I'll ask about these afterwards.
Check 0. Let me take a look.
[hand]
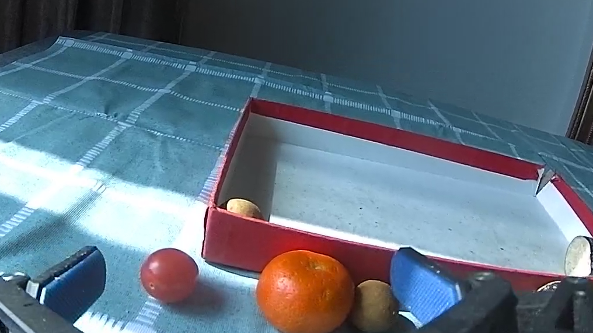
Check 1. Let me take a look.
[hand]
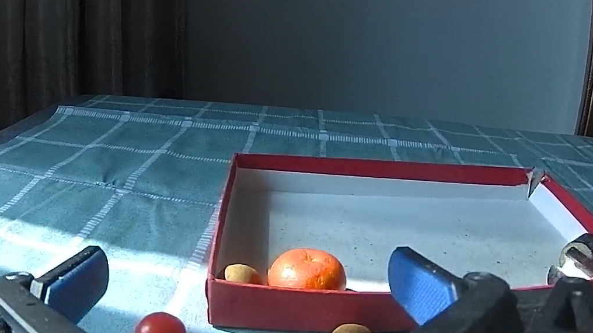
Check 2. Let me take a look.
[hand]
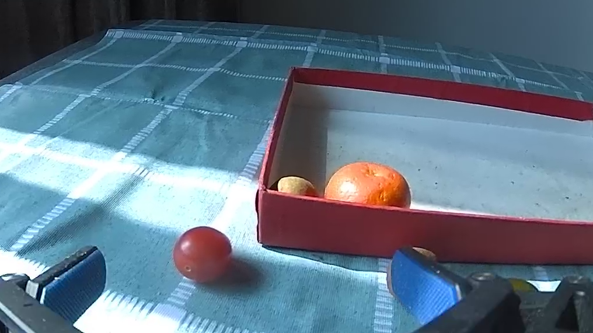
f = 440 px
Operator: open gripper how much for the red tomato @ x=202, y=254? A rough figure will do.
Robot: Approx. 27 mm.
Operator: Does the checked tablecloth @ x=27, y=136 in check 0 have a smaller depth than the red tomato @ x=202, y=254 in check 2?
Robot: No.
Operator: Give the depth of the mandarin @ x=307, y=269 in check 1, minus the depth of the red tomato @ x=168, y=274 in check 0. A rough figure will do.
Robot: 47 mm.
